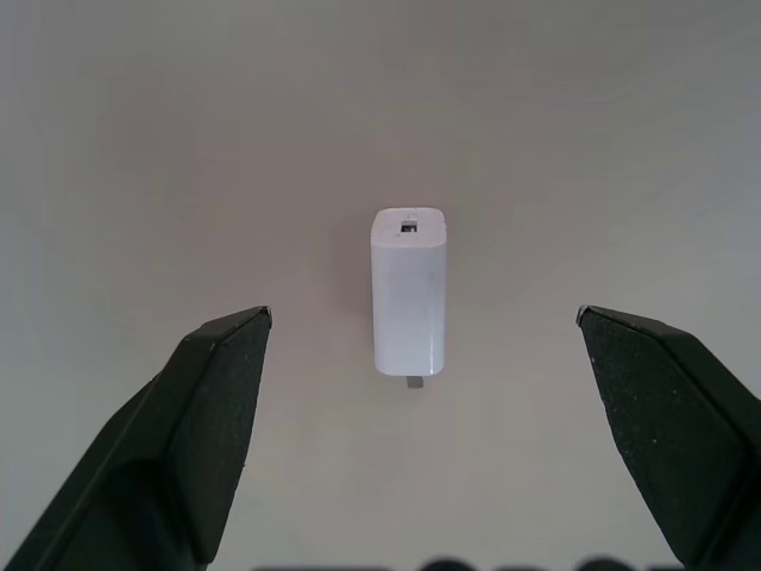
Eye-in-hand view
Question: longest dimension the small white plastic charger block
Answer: 5.8cm.

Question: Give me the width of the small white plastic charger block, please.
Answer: 2.4cm.

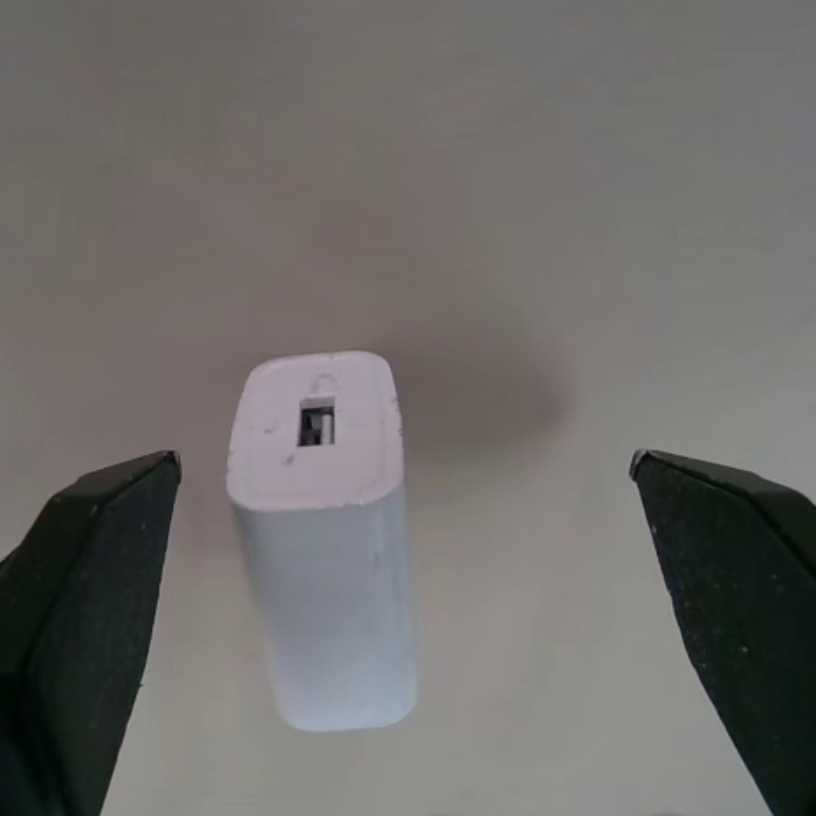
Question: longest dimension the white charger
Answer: 6.3cm.

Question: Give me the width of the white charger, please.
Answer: 2.3cm.

